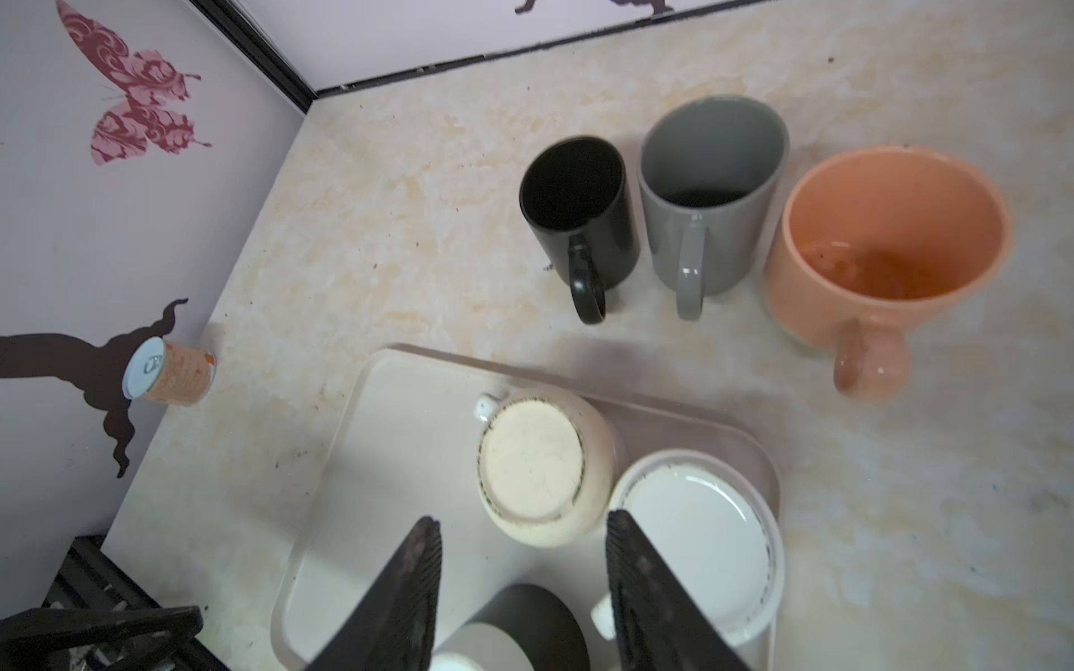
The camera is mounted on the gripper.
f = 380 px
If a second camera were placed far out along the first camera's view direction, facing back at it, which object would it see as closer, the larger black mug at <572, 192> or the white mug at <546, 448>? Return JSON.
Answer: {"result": "the larger black mug"}
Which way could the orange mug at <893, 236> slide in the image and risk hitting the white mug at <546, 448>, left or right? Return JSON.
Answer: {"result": "left"}
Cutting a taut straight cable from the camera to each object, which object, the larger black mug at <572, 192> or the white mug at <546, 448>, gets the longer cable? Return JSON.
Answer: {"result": "the larger black mug"}
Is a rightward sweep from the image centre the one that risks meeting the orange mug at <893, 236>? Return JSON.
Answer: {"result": "yes"}
